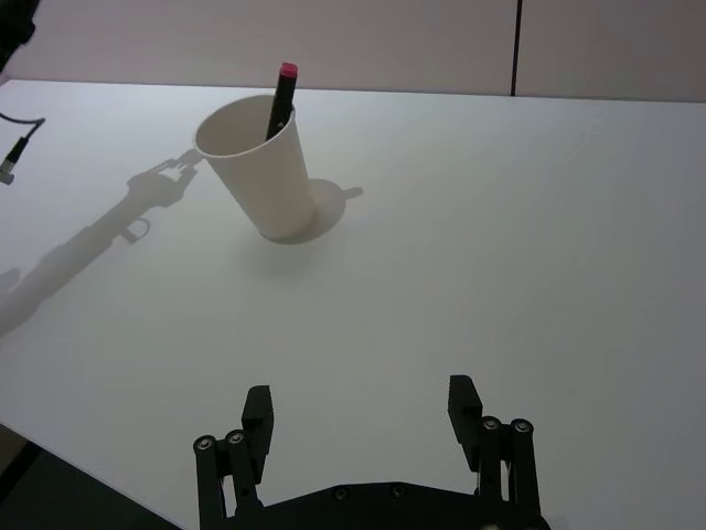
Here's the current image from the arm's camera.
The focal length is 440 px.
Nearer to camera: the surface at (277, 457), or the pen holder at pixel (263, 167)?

the surface at (277, 457)

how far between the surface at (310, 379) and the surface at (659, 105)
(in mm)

439 millimeters

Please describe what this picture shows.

The picture shows a white tabletop holding a pale cup with a dark, pink-tipped pen or marker in it, with a black two-fingered gripper in the foreground and a shadow cast across the table at the left.

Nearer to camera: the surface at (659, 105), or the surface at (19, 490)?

the surface at (659, 105)

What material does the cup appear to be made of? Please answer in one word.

Paper

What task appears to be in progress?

Possibly placing or retrieving a pen.

